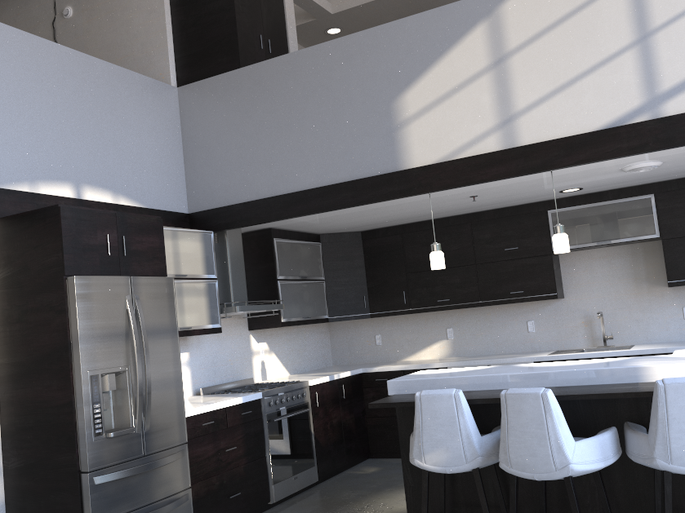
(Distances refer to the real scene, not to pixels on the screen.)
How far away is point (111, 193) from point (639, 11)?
3.78 m

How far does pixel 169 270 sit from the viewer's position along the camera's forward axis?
5.25 meters

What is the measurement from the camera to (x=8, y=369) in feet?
13.9

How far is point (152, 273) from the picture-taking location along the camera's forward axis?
4690 millimetres

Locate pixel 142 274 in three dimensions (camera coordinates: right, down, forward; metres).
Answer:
(-1.28, 0.12, 4.61)

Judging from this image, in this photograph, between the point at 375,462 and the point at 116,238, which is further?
the point at 375,462

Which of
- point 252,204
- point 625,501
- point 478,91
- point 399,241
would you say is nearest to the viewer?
point 625,501

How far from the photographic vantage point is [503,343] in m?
7.19

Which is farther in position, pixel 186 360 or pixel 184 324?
pixel 186 360

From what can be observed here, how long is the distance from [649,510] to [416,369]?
316cm

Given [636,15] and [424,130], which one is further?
[424,130]

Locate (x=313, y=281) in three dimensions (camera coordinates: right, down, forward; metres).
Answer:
(-0.29, 0.25, 7.14)

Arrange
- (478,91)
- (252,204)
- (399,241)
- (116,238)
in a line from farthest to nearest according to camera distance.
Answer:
(399,241), (252,204), (478,91), (116,238)

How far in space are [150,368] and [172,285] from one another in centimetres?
59

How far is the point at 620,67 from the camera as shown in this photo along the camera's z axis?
15.0ft

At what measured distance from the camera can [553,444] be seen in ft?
11.3

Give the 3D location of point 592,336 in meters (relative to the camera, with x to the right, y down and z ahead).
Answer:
(2.33, 0.75, 6.81)

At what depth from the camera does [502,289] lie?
688cm

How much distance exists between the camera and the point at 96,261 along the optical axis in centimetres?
427

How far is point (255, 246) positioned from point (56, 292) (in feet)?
8.96

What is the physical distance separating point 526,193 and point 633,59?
1810 mm

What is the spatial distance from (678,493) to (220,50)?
4.65 meters

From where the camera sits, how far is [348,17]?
7828 mm
